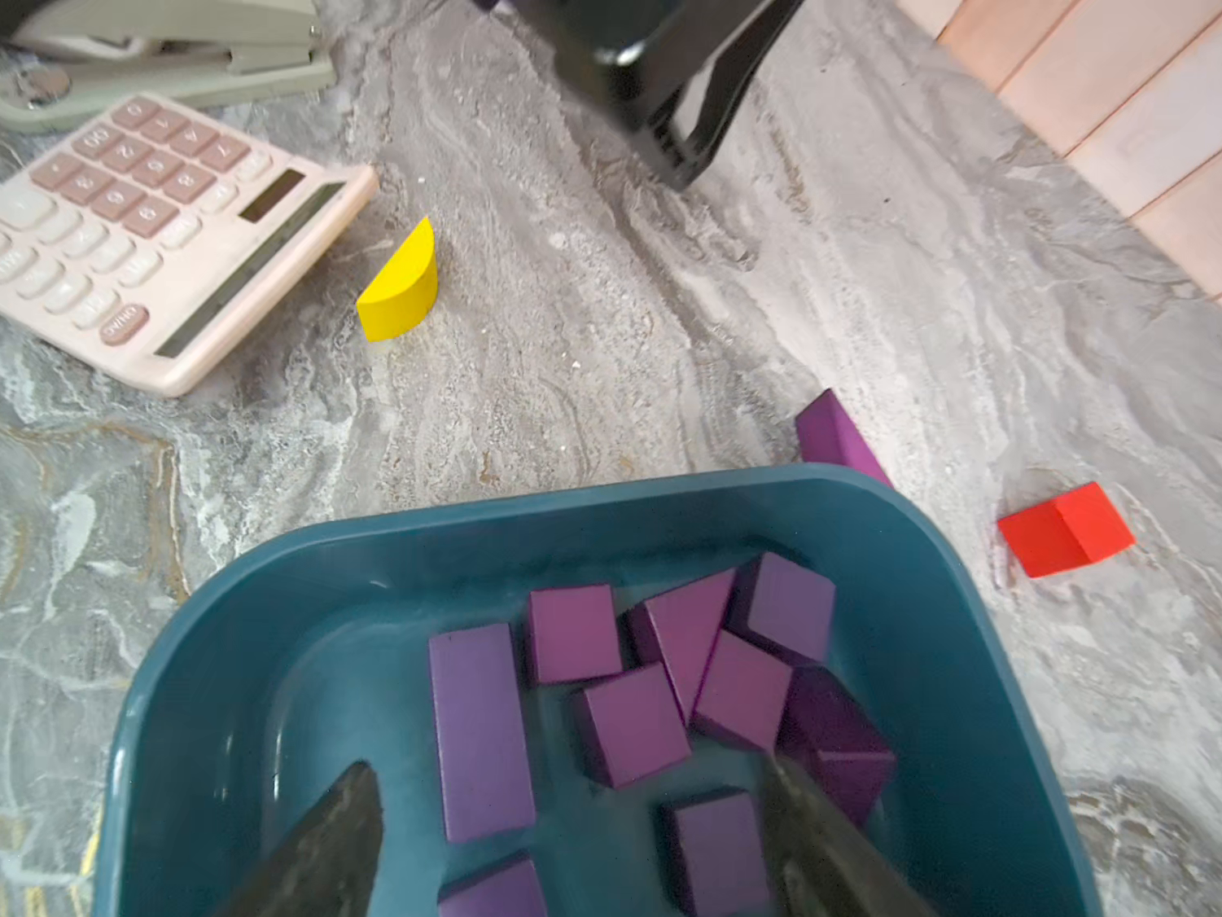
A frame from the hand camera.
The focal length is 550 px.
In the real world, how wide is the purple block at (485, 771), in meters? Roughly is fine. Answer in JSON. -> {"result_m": 0.03}
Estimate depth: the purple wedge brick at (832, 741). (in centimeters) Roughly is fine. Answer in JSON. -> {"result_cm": 19}
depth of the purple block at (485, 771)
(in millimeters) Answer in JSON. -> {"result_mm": 179}
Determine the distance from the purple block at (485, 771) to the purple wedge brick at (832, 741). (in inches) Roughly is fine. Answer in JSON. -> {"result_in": 5}
